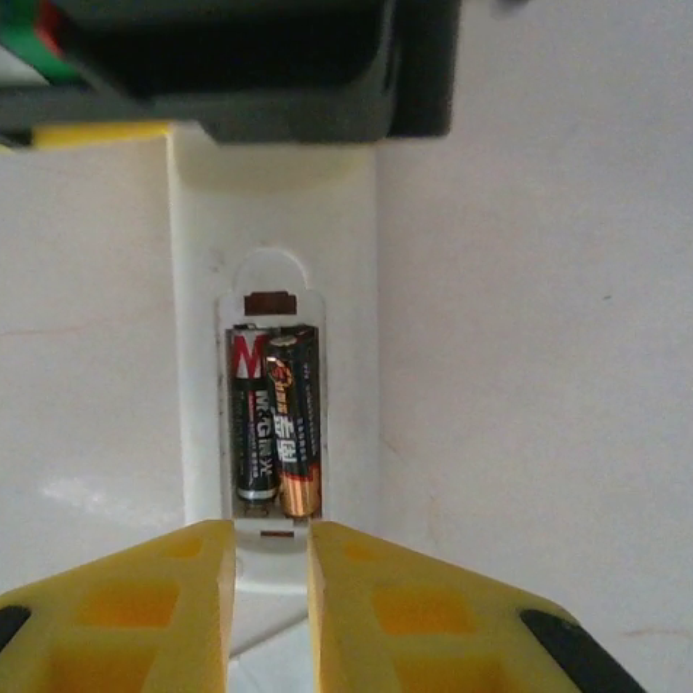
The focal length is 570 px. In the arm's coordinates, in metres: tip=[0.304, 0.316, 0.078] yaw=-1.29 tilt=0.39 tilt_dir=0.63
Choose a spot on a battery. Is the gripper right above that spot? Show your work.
Battery: pixel (252, 417)
Spot straight below the gripper: (294, 471)
Error right in the image ≈ -0.010 m
Error up in the image ≈ 0.012 m
Image right, in the arm's axes = (cos(yaw), sin(yaw)) = (cos(-1.29), sin(-1.29)) = (0.277, -0.961)
Image up, in the arm's axes = (-sin(yaw), cos(yaw)) = (0.961, 0.277)
Move = error right × image right + error up × image up = -0.010 × (0.277, -0.961) + 0.012 × (0.961, 0.277) = (0.009, 0.013) m
Goal = tip + move = (0.304, 0.316) + (0.009, 0.013) = (0.313, 0.329) m
Length of the move = √(0.009² + 0.013²) = 0.016 m
Lined up (within 0.02 m)? 0.016 < 0.02, so yes
